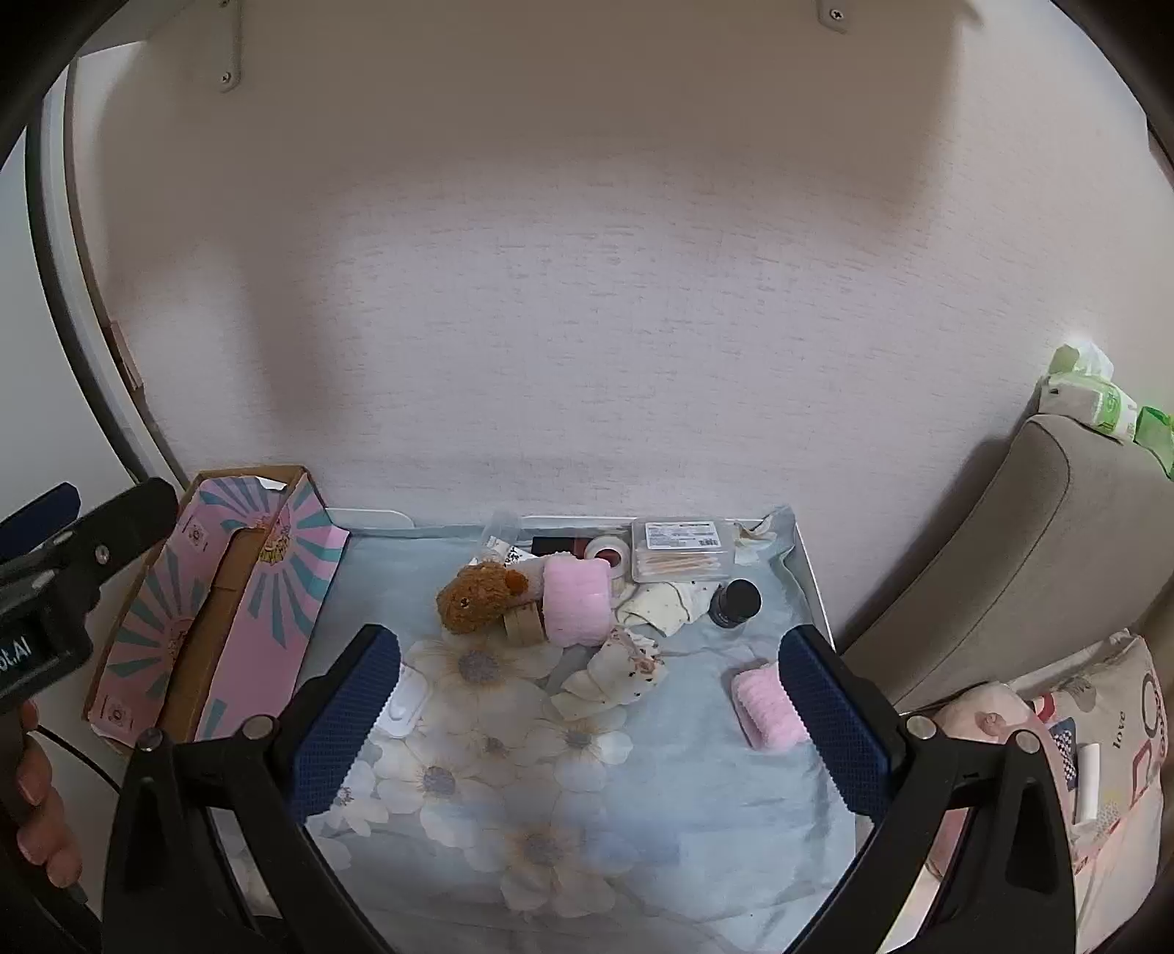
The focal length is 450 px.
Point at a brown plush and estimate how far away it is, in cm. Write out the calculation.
Pixel: (483, 591)
Endpoints: (457, 574), (500, 617)
Size in pixels = √((500 − 457)² + (617 − 574)²) = 61 px
Physical size ≈ 5.0 cm
Distance = focal length × physical size ÷ size in pixels = 450 × 5.0 ÷ 61 = 36.9 cm
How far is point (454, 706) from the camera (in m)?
0.326
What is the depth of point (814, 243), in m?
0.228
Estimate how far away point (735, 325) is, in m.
0.277
